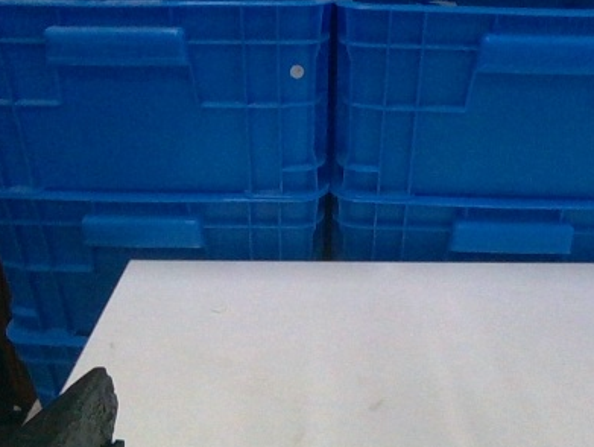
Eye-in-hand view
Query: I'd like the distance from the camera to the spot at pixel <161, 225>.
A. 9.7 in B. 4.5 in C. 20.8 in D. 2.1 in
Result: C
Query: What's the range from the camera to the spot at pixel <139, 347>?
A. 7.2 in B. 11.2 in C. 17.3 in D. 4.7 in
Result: C
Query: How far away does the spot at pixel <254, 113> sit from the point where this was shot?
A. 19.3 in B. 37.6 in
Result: A
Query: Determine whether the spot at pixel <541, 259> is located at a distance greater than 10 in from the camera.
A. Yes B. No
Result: A
